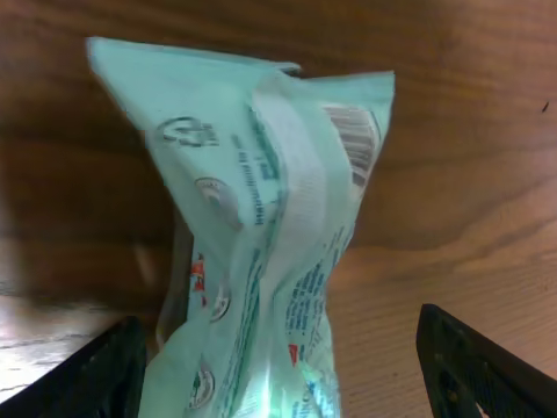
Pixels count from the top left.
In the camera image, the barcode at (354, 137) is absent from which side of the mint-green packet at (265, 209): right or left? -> left
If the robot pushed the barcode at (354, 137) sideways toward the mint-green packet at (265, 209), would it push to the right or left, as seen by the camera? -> left
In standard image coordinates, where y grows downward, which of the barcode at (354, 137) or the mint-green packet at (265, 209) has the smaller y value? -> the barcode
